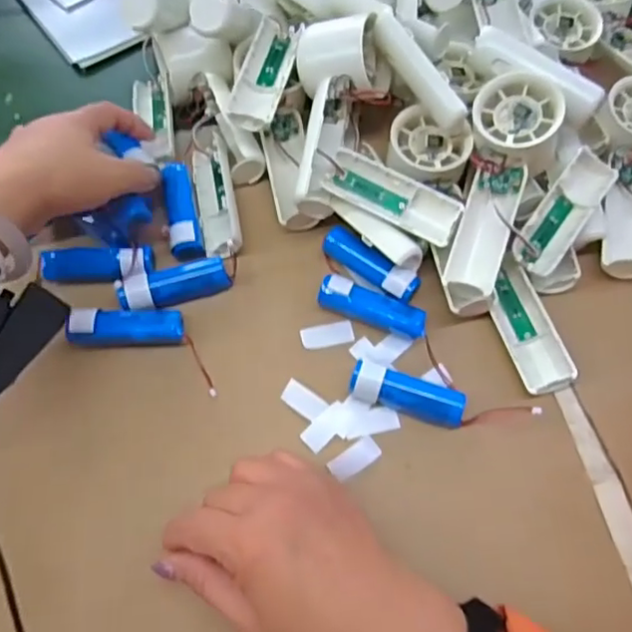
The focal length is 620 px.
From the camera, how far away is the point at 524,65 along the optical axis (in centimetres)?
41.2

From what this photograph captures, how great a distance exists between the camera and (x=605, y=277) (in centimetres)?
43.5

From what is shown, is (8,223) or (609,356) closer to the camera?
(8,223)

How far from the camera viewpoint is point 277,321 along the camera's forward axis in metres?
0.43

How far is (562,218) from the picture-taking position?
421 millimetres

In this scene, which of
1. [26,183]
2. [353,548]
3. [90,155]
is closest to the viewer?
[353,548]

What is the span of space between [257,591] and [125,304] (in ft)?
0.69

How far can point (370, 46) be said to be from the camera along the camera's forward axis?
1.450 feet

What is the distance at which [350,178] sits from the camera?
16.74 inches

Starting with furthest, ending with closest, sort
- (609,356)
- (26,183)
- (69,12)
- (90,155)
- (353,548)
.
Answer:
(69,12), (609,356), (90,155), (26,183), (353,548)

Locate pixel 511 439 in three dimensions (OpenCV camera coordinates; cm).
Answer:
(12.8, 8.0, 40.2)

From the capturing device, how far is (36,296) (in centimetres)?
34.3

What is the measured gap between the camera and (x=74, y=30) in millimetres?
543

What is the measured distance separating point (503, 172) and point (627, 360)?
5.90 inches

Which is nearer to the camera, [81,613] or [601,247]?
[81,613]

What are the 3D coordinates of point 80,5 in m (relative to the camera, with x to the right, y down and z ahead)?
(-0.213, -0.282, 0.554)

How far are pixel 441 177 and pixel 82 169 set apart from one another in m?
0.23

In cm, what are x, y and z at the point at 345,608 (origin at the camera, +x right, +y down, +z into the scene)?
(1.3, 13.1, 28.2)

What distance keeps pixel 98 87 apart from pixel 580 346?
444 millimetres

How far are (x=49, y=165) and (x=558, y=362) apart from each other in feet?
1.09

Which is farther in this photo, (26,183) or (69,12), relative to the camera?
(69,12)

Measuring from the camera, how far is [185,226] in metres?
0.43
